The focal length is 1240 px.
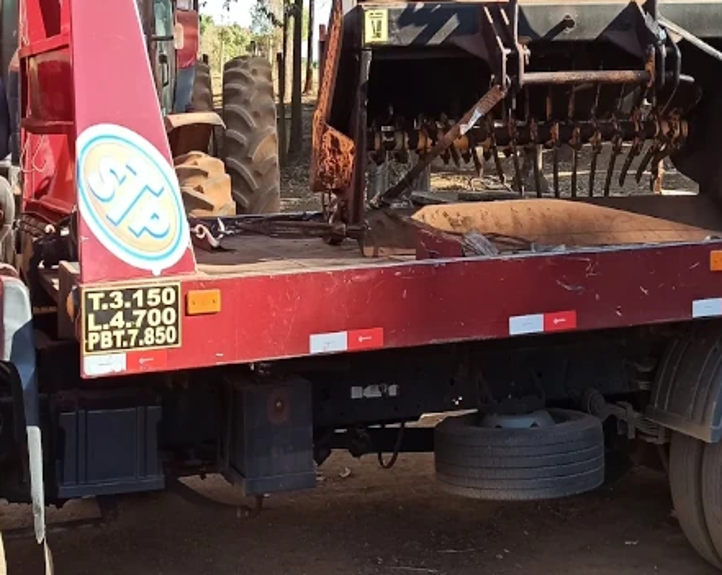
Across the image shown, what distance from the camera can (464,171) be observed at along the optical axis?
5753 millimetres

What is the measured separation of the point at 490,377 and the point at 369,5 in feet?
4.79

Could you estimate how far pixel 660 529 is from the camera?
18.6 ft

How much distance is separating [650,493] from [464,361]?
6.41 feet

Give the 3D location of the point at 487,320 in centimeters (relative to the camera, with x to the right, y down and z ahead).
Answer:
(42, 10, 417)

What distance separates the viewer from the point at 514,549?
543 cm

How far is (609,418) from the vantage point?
5.13 m

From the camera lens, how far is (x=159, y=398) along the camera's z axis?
4.24 m

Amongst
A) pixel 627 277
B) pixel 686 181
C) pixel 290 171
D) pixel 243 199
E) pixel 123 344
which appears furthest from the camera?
pixel 290 171

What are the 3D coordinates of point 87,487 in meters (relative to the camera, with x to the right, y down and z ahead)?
(-0.90, 0.65, 4.12)

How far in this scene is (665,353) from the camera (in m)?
4.97

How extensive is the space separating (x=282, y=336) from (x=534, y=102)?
185 centimetres

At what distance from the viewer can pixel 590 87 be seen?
5.08 m

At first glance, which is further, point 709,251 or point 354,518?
point 354,518

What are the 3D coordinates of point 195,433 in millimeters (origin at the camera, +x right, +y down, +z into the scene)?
(-583, 507, 4419)

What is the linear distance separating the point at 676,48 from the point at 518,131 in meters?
0.72

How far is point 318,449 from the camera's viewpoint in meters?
4.75

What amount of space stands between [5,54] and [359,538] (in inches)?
100

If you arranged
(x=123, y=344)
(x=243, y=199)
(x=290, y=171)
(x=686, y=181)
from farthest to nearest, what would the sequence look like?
(x=290, y=171) > (x=243, y=199) > (x=686, y=181) > (x=123, y=344)

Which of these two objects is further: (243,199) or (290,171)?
(290,171)

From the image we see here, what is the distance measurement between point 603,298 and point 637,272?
0.16m

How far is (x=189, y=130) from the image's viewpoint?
659cm

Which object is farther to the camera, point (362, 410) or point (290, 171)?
point (290, 171)
